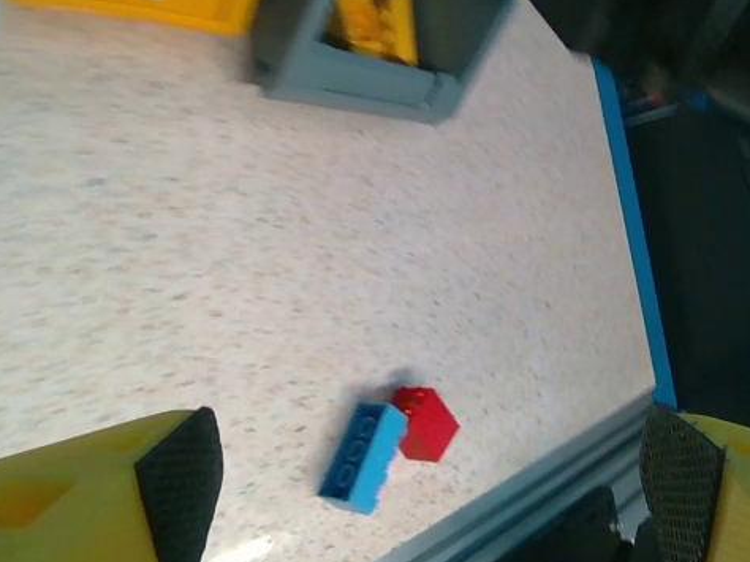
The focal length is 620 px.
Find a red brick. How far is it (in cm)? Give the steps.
Location: (428, 423)
Opposite edges: (419, 386), (435, 462)
Size in pixels = sqrt((435 - 419)^2 + (462 - 386)^2) = 78 px
Physical size: about 5.1 cm
Depth = focal length * physical size / size in pixels = 620 * 5.1 / 78 = 40.5 cm
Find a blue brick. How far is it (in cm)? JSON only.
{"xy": [363, 456], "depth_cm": 37.4}
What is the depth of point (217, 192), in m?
0.365
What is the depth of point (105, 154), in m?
0.324
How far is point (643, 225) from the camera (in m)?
0.782
